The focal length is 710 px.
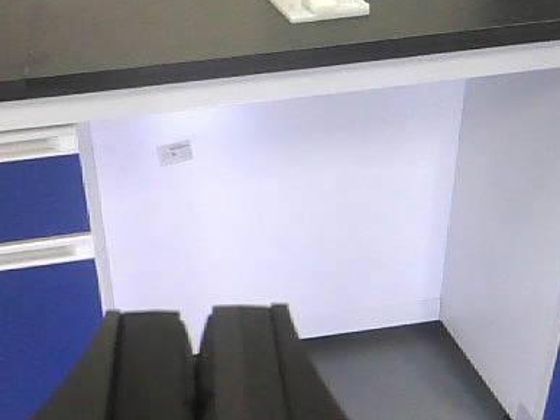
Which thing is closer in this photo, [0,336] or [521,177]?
[0,336]

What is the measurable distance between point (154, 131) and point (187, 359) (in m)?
1.12

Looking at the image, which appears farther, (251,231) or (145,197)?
(251,231)

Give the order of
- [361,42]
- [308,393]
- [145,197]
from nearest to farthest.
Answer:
[308,393], [361,42], [145,197]

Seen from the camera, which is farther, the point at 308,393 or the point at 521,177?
the point at 521,177

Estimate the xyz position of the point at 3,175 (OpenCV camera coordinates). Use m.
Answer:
(-0.320, -0.039, 0.792)

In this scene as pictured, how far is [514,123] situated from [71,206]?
2.316ft

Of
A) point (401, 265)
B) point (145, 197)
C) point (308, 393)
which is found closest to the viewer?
point (308, 393)

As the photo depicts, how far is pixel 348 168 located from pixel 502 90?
29.6cm

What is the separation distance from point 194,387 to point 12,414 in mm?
952

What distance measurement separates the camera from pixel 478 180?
1296 millimetres

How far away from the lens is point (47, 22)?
2.977 feet

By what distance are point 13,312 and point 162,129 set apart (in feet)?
1.45

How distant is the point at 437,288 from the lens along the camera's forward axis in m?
1.52

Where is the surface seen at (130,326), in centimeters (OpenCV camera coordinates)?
(-2.3, 1.8, 10.8)

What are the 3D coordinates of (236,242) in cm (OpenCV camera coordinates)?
(-8.2, 6.1, 134.5)

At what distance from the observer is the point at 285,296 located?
1.43 m

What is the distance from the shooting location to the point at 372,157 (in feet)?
4.36

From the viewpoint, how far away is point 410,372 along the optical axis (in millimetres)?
1431

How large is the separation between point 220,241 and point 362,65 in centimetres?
59.6

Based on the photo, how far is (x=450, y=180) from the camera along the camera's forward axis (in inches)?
54.83

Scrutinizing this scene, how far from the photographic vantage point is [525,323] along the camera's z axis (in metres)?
1.22

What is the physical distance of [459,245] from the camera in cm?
140.5
